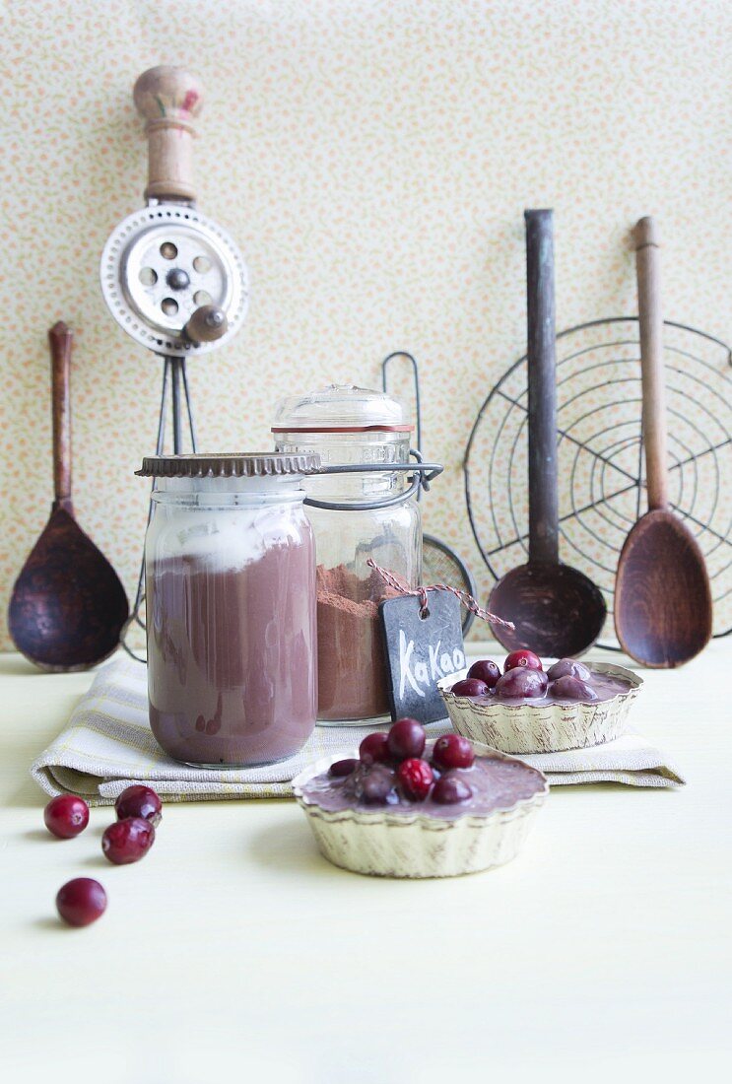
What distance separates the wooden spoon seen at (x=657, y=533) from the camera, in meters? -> 0.890 m
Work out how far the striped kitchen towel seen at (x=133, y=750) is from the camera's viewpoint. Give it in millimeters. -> 677 mm
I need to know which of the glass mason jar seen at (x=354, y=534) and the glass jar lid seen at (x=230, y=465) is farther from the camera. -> The glass mason jar
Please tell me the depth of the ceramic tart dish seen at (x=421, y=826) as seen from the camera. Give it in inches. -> 21.7 in
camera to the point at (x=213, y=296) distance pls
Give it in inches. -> 34.8 in
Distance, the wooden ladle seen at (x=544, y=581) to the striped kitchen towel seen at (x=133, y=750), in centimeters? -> 31.4 cm
